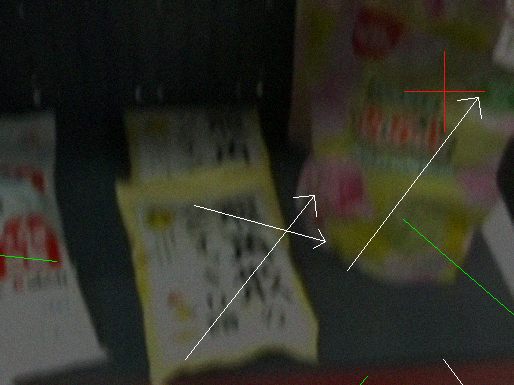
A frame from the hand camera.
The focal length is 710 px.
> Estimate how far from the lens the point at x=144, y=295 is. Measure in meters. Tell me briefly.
About 0.515 meters from the camera.
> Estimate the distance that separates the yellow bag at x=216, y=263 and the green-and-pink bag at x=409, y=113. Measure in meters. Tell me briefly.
Straight line: 0.174 meters.
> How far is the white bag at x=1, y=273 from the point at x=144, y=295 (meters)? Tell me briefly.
Around 0.104 meters, point to point.
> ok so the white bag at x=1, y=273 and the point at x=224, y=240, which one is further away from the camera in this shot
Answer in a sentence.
The point at x=224, y=240 is deeper.
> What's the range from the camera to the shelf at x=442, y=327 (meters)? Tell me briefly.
Roughly 0.544 meters.
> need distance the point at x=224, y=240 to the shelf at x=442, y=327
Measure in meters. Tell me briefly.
0.173 meters or so.
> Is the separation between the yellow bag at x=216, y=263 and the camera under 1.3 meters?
yep
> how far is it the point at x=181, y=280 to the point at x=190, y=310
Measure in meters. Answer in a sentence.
The distance is about 0.026 meters.
